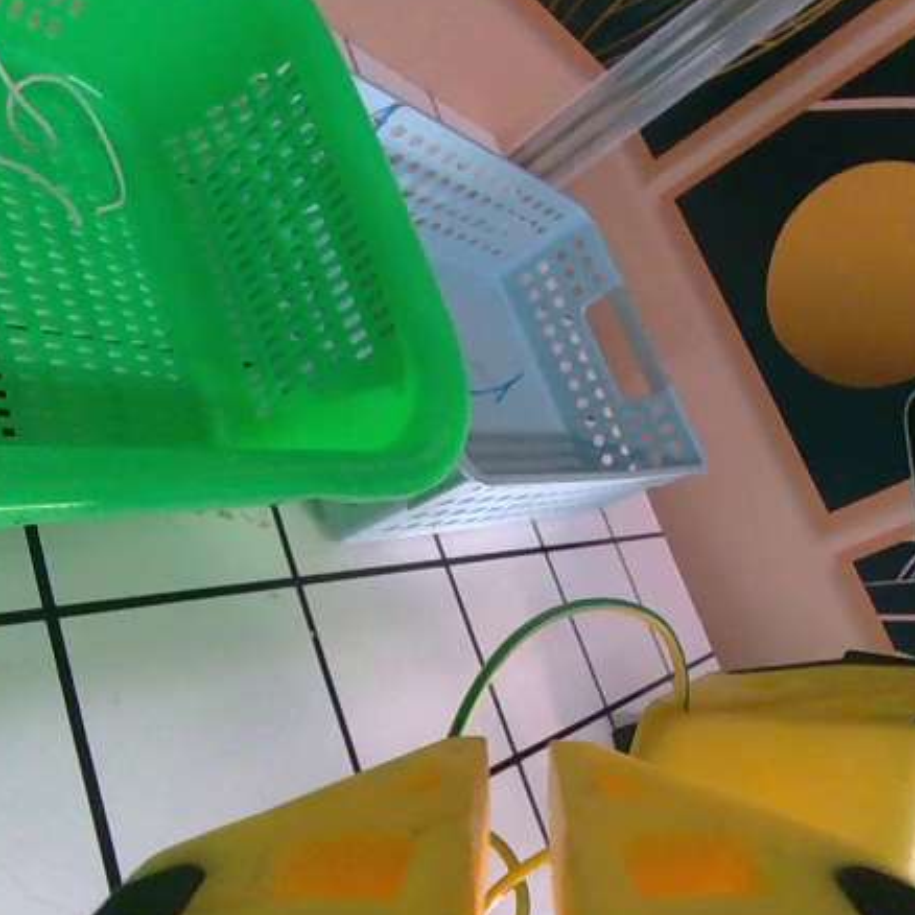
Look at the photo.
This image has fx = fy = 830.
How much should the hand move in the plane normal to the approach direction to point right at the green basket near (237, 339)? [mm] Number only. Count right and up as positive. (-111, -26)
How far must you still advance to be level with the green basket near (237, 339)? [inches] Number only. 10.1
